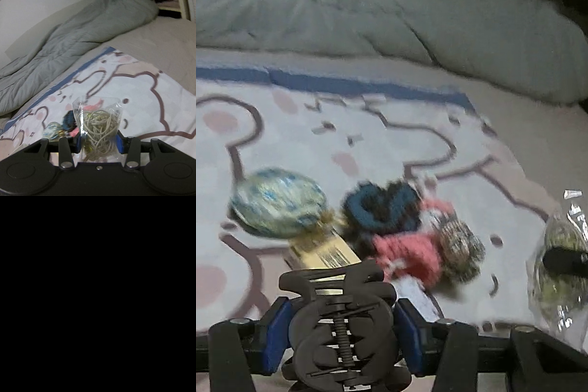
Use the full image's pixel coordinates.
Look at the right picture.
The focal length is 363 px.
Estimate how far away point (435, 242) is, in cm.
33.9
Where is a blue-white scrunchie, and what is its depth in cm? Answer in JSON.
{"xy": [277, 207], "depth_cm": 33.7}
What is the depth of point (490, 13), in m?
0.87
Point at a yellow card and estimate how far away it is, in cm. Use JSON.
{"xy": [321, 254], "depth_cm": 32.2}
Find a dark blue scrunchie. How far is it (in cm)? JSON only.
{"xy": [381, 205], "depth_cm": 36.0}
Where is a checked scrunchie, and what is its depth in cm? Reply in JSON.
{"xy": [458, 244], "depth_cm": 32.0}
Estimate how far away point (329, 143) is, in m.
0.47
